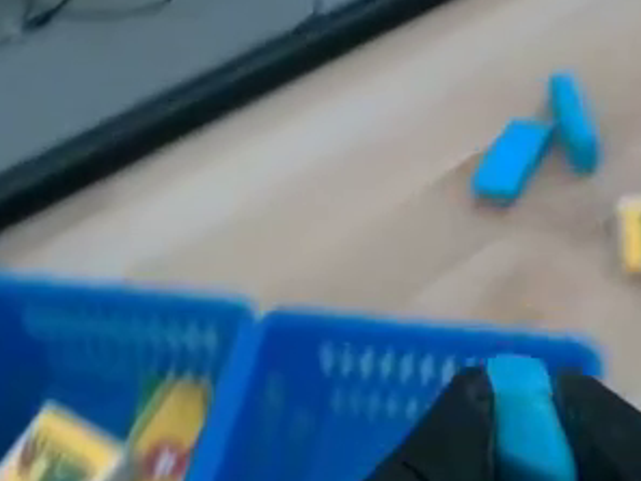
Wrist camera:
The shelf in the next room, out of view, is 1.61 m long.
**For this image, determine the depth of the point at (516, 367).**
Roughly 0.101 meters.

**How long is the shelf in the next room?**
The shelf in the next room is 1.61 m long.

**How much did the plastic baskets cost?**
Can't tell from the photo.

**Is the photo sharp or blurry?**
The photo is blurry overall.

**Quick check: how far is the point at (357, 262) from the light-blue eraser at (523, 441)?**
Roughly 0.240 meters.

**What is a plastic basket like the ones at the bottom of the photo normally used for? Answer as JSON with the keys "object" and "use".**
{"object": "plastic basket", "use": "holding and sorting small items"}

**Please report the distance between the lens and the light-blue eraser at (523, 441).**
Roughly 0.081 meters.

